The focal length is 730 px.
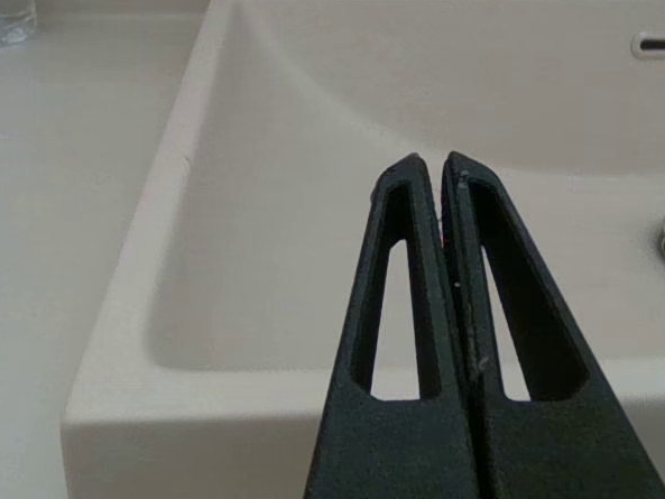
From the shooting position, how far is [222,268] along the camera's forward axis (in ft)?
0.890

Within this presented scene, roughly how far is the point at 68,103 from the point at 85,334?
215 millimetres

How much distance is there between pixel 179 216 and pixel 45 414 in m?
0.088

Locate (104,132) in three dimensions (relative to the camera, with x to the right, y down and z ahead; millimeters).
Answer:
(-131, -68, 425)

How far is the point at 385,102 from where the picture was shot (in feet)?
1.590

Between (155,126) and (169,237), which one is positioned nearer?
(169,237)

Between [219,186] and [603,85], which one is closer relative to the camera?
[219,186]

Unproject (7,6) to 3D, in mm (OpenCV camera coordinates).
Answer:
(-230, -173, 518)

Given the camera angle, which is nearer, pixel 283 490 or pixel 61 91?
pixel 283 490

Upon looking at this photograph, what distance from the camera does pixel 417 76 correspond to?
47.9cm

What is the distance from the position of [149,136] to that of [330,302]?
0.166 m

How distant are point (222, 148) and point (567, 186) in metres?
0.275

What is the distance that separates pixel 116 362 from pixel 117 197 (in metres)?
0.194

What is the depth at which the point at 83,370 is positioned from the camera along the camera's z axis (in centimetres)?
19.2

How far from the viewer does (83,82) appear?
481 mm

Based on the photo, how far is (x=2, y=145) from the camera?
1.367 ft

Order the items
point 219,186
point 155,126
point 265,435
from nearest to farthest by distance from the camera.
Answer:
point 265,435
point 219,186
point 155,126

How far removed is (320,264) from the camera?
0.351 m

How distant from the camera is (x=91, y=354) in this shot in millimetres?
196

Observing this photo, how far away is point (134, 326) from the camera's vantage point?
0.203 metres

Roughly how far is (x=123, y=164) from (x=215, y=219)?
141 mm

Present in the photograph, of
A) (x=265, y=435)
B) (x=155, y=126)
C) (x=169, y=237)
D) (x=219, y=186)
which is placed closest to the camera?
(x=265, y=435)

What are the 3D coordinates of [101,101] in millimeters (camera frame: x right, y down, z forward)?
(-144, -93, 457)
